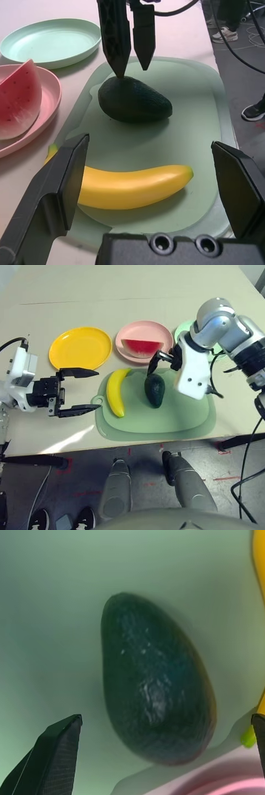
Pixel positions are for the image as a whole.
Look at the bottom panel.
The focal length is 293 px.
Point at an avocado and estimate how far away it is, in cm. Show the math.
Pixel: (155, 708)
Edge pixels: (123, 592), (180, 763)
Size in the image = √((180 − 123)² + (763 − 592)²) = 180 px
Physical size ≈ 9.6 cm
Distance from the camera = focal length × physical size ÷ size in the image = 293 × 9.6 ÷ 180 = 15.6 cm
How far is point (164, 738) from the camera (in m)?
0.147
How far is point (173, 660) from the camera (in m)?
0.145
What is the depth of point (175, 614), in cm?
16.3
